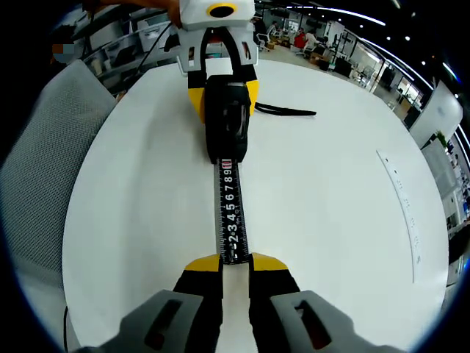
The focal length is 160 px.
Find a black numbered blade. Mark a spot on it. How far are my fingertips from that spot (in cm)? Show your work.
Where the fingertips would meet: at (241, 253), depth ≈ 12.5 cm
Black numbered blade: at (232, 231), depth ≈ 13.0 cm
Forward = object depth − fingertip depth = 13.0 − 12.5 = 0.5 cm
Right of the fingertips ≈ -0.8 cm
Down from the fingertips ≈ -2.0 cm
Distance = √(forward² + right² + down²) = √(0.5² + (-0.8)² + (-2.0)²) = 2.2 cm
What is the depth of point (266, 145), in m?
0.195
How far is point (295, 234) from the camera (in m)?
0.140
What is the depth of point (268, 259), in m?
0.093
